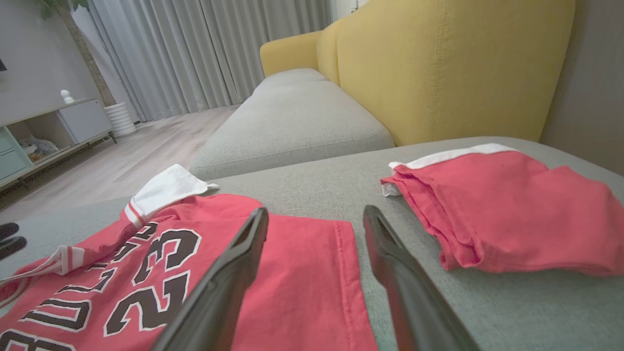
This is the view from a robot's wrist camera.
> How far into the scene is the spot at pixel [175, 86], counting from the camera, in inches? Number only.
128.6
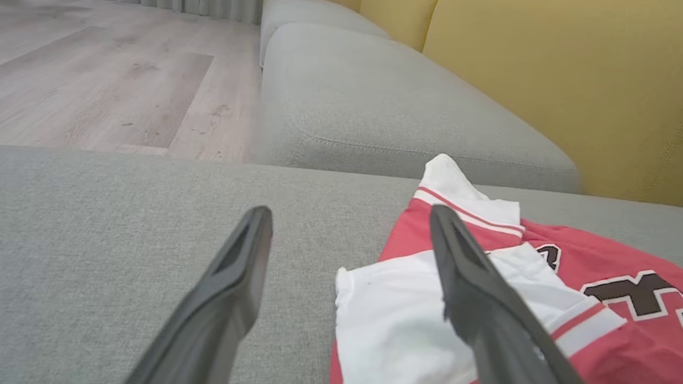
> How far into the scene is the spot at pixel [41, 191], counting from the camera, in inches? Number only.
11.4
